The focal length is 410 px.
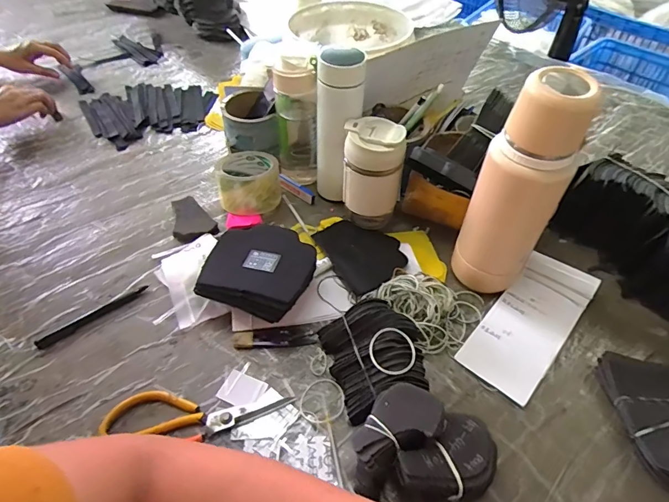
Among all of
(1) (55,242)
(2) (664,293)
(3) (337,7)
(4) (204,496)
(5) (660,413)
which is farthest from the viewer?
(3) (337,7)

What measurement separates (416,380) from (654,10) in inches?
105.53

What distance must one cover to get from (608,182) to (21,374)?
0.777 metres

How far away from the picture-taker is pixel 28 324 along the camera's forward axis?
0.526 m

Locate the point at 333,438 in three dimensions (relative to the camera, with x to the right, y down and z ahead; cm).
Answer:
(-0.1, 19.7, 43.5)

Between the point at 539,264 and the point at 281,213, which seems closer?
the point at 539,264

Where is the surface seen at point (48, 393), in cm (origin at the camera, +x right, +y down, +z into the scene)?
(-32.4, 16.2, 46.9)

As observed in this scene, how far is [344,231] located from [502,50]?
2.555 feet

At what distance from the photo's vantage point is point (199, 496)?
0.261 meters

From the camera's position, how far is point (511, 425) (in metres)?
0.450

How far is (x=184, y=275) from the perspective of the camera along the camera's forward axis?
54.6 centimetres

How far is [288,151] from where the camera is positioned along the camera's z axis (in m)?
0.707

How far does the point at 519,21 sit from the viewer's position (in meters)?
1.085

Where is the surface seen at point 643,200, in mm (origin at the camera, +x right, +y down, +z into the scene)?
(405, -66, 542)

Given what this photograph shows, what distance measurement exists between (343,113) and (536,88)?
25.4cm

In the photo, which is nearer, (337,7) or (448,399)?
(448,399)

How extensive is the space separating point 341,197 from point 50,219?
46.6 centimetres

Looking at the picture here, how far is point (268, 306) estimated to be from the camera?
1.572ft

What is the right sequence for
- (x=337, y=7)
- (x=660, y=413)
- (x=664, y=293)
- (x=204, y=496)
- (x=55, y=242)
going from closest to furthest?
(x=204, y=496) → (x=660, y=413) → (x=664, y=293) → (x=55, y=242) → (x=337, y=7)

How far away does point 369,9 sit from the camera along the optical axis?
0.752m

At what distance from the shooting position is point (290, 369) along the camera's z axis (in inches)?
19.31

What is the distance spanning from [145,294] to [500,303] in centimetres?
47.4

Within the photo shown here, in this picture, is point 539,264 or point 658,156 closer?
point 539,264
